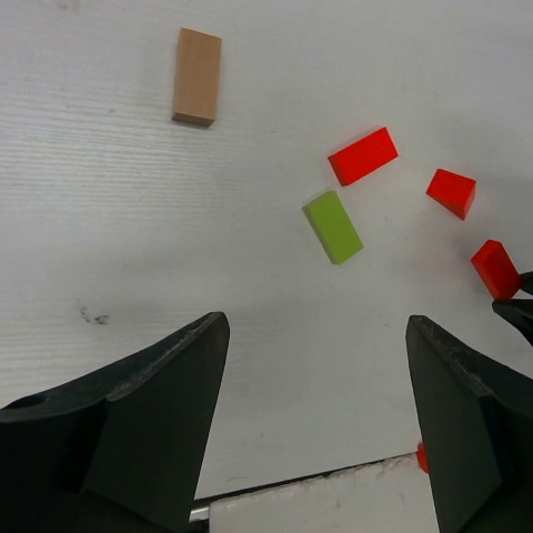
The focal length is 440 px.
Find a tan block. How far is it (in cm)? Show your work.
Position in the image: (195, 76)
Edge pixels: (174, 76), (219, 79)
Size in pixels = sqrt((219 - 174)^2 + (79 - 76)^2) = 45 px
Physical size ≈ 2.6 cm
Depth = focal length * physical size / size in pixels = 440 * 2.6 / 45 = 25.4 cm
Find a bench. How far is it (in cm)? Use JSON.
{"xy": [94, 222], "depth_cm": 26.7}
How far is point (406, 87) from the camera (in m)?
0.345
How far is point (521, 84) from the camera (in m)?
0.393
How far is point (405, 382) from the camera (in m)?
0.379
